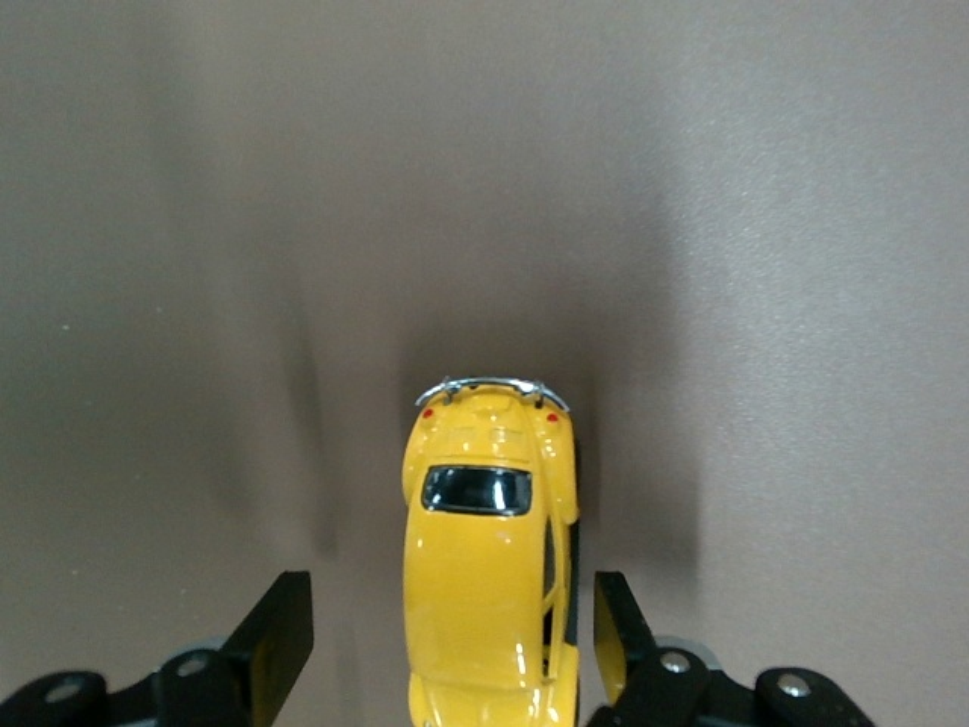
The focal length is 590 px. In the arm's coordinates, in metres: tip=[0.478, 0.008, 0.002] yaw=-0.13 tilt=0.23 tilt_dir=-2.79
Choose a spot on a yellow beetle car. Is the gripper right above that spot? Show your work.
Yellow beetle car: at (488, 568)
Where the gripper would land: (452, 592)
Error right in the picture ≈ 0.015 m
Error up in the picture ≈ 0.021 m
Picture right, in the arm's axes = (cos(yaw), sin(yaw)) = (cos(-0.13), sin(-0.13)) = (0.992, -0.130)
Picture up, in the arm's axes = (-sin(yaw), cos(yaw)) = (0.130, 0.992)
Move = error right · picture right + error up · picture up = 0.015 · (0.992, -0.130) + 0.021 · (0.130, 0.992) = (0.018, 0.019) m
Target = tip + move = (0.478, 0.008) + (0.018, 0.019) = (0.496, 0.027) m
Distance to move = √(0.018² + 0.019²) = 0.026 m
Lined up (within 0.02 m)? 0.026 ≥ 0.02, so no
